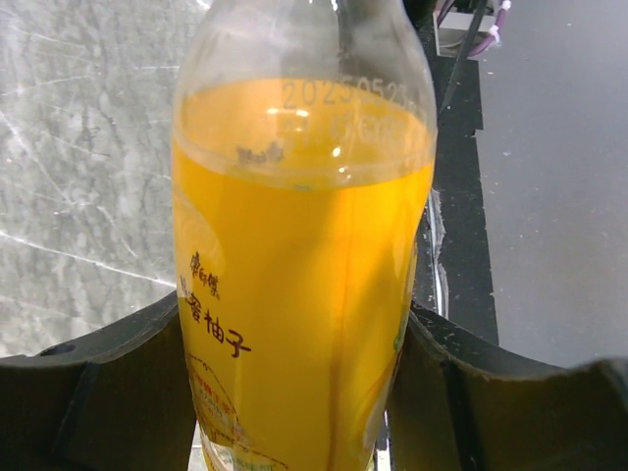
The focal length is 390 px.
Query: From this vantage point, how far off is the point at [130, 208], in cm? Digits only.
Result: 28
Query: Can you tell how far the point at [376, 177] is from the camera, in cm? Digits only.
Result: 8
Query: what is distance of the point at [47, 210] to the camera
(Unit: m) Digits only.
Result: 0.27
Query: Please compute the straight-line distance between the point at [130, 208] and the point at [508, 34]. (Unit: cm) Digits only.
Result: 37
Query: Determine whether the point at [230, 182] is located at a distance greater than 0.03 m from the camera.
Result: Yes.
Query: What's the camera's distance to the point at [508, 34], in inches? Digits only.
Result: 14
